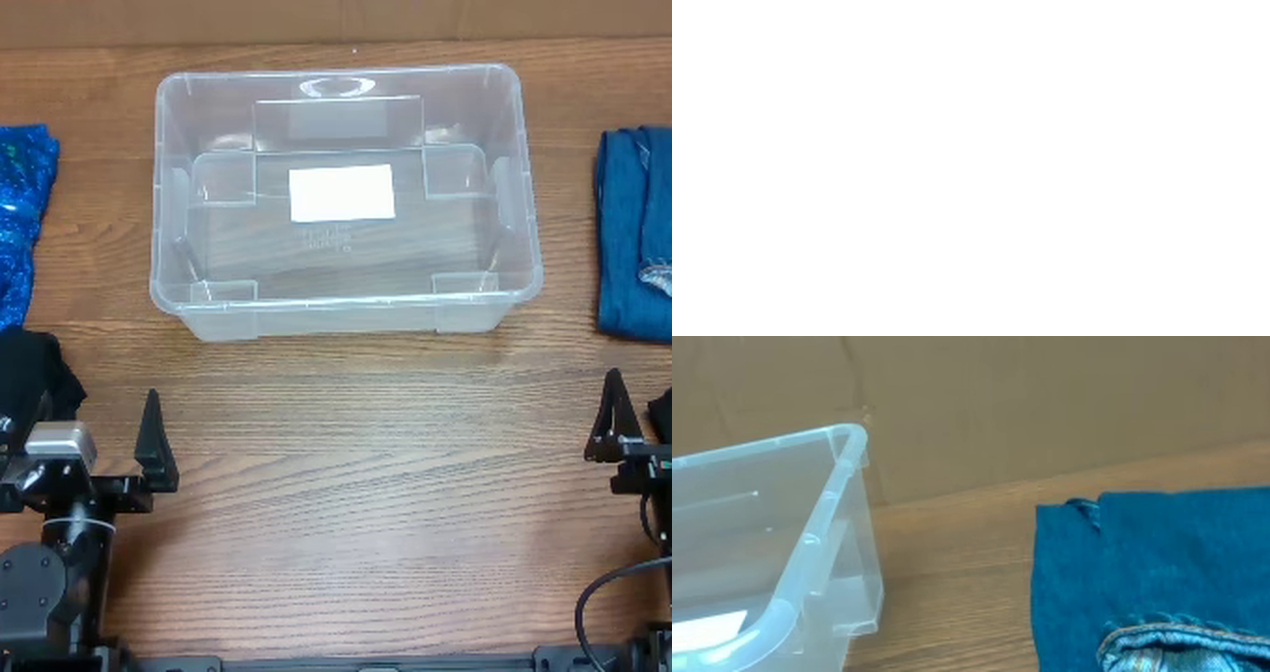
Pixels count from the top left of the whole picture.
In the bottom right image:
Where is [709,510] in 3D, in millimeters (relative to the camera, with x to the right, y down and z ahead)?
(-210, 5, 466)

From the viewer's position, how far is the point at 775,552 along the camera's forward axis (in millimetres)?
484

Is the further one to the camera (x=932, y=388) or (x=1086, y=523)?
(x=932, y=388)

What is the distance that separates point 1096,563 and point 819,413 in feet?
1.190

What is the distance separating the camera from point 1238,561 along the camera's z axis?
358 millimetres

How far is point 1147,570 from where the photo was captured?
0.326m

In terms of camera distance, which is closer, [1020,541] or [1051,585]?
[1051,585]

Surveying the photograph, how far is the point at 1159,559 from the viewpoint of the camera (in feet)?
1.094

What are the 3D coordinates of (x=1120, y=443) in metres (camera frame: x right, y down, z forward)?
(0.153, -0.063, 0.619)

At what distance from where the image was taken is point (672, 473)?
45.2cm

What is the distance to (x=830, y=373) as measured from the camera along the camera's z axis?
0.590 metres

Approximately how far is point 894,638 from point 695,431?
34.8 centimetres

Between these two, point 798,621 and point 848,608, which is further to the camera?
point 848,608

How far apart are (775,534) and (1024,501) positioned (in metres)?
0.238

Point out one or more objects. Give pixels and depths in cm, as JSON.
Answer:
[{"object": "container", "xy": [806, 553], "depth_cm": 27.8}]

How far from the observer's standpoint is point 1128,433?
615 millimetres

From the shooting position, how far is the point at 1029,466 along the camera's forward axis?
0.628m

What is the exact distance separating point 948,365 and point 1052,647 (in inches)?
13.93
